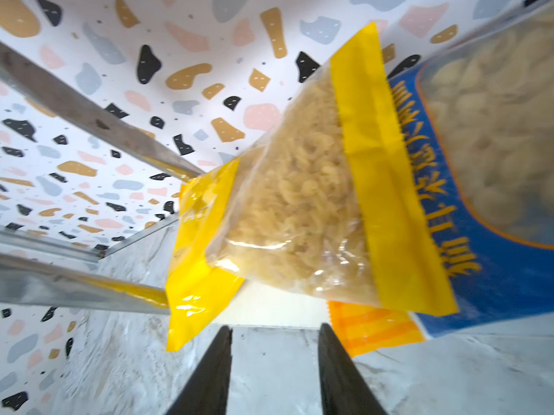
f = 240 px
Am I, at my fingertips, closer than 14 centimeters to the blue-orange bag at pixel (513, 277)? Yes.
